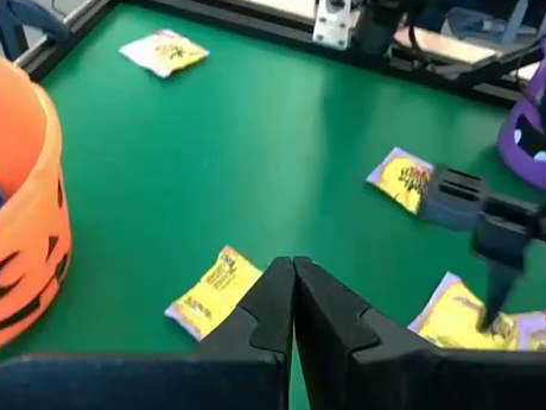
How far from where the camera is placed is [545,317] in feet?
1.129

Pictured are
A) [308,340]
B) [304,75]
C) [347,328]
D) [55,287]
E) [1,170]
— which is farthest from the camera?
[304,75]

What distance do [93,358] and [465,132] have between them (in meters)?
0.558

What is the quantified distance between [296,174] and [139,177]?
15.7cm

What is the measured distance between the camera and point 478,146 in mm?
498

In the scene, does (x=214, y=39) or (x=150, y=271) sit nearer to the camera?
(x=150, y=271)

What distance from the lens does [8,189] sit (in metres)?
0.289

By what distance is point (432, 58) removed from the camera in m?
0.588

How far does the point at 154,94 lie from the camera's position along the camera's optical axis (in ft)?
1.432

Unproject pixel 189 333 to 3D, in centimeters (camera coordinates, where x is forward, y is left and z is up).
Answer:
(28.0, 6.2, -9.4)

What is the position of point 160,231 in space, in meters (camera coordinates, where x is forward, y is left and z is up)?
(0.329, 0.097, -0.023)

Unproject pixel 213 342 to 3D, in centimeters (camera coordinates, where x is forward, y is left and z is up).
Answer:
(6.0, 1.0, -2.2)

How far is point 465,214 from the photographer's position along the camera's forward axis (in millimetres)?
221

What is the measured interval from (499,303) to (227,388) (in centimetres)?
26.7

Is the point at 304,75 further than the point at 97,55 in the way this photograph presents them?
Yes

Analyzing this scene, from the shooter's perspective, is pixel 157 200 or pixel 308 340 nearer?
pixel 308 340

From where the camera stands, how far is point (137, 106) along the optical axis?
41.8 cm

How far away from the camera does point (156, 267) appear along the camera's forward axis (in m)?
0.307

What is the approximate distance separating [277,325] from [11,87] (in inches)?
9.69

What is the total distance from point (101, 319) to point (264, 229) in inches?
5.99

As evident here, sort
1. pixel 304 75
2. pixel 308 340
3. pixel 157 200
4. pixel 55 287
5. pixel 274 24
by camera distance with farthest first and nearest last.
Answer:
pixel 274 24
pixel 304 75
pixel 157 200
pixel 55 287
pixel 308 340

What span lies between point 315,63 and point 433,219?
0.375 meters

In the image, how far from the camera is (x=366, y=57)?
552 millimetres
